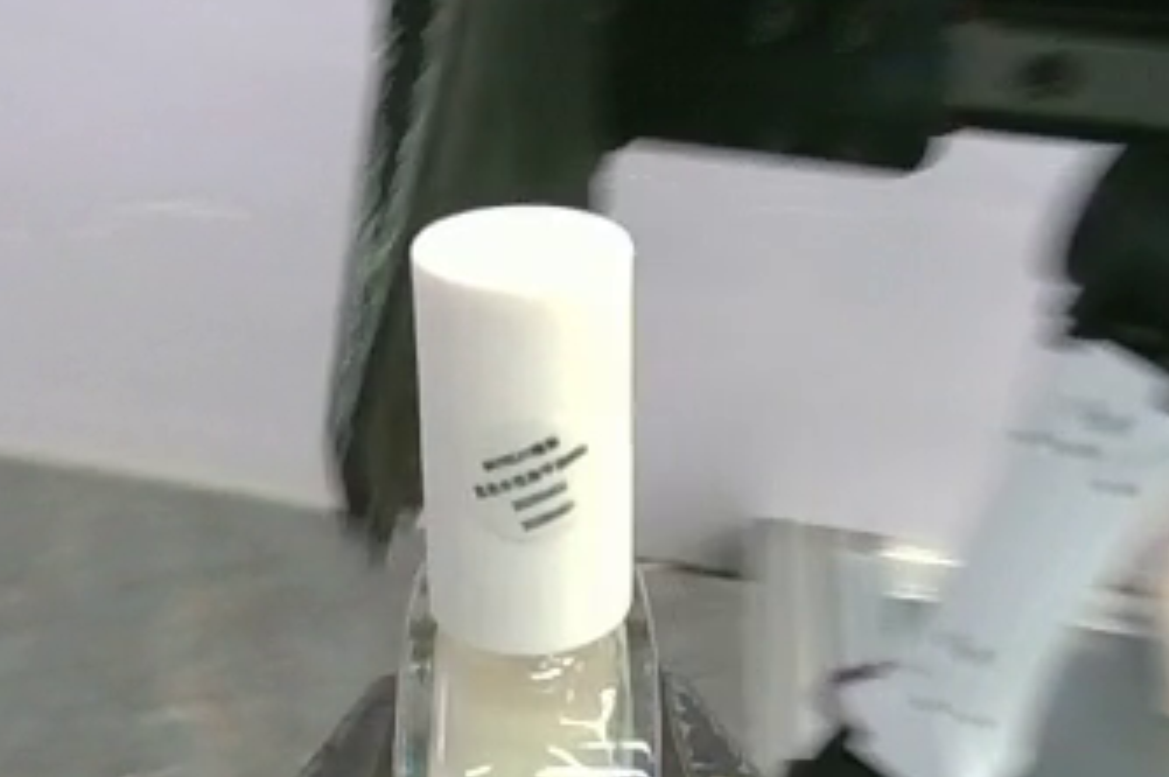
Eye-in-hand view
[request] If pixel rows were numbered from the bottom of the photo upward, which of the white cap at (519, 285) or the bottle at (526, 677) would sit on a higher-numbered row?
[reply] the white cap
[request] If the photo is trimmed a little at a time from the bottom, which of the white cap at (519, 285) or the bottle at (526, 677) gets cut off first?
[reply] the bottle
